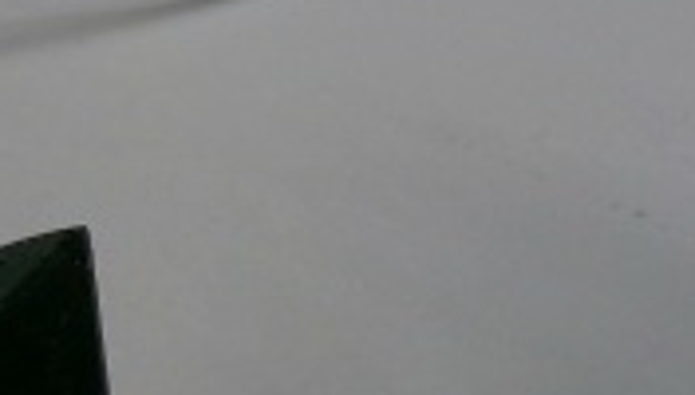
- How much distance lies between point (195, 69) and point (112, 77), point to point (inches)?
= 0.8
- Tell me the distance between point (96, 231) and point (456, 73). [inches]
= 3.7
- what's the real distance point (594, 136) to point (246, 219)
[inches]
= 3.2
